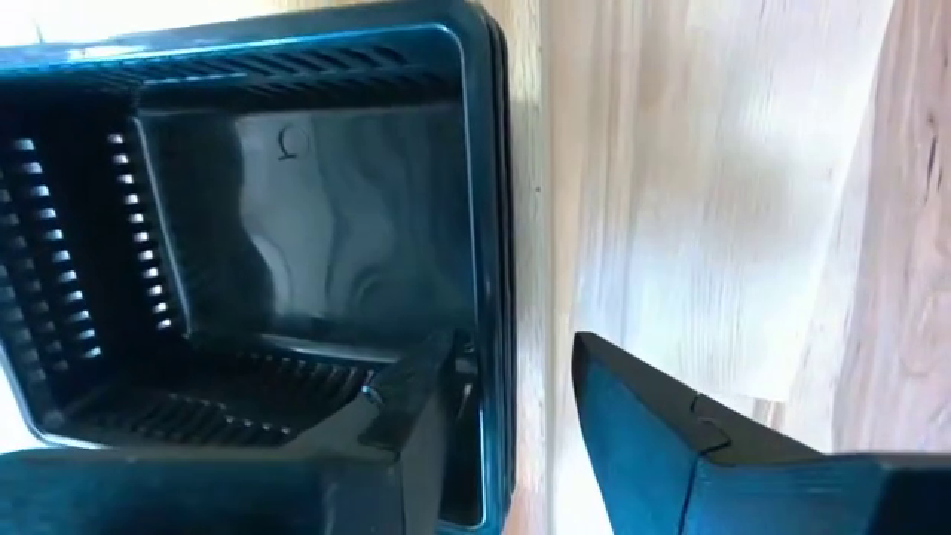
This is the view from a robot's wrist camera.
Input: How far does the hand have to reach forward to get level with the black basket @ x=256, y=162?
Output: About 4.4 inches.
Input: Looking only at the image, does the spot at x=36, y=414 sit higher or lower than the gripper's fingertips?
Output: Lower.
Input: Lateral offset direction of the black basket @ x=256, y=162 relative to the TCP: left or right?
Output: Left.
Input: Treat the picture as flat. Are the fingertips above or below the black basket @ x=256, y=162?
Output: Below.
